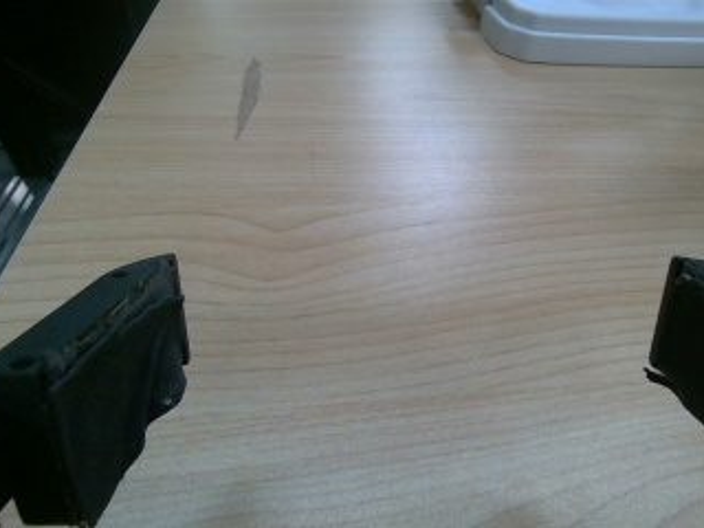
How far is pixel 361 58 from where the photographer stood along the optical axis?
0.290 meters

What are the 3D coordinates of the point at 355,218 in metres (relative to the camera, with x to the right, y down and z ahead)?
(0.001, -0.017, 0.182)

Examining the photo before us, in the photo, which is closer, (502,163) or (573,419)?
(573,419)

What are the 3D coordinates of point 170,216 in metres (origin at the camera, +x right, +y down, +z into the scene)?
(-0.067, -0.017, 0.179)

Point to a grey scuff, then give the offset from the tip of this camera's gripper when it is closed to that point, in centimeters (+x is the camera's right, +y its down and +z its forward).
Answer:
(247,95), offset (-6.8, -8.9, 13.8)

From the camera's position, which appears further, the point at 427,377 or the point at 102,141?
the point at 102,141

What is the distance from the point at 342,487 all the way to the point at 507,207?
12.6cm

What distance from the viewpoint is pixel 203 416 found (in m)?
0.124

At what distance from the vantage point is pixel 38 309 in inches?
5.79

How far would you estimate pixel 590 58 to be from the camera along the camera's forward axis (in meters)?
0.297

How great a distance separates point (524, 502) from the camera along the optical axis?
0.363 feet

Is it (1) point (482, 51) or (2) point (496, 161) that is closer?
(2) point (496, 161)

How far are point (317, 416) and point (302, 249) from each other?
63 mm

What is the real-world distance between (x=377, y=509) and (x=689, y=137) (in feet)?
0.809

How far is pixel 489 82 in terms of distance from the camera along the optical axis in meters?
0.275

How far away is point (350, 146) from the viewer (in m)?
0.218

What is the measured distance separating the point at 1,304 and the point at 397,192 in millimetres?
139

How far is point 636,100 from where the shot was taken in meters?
0.267
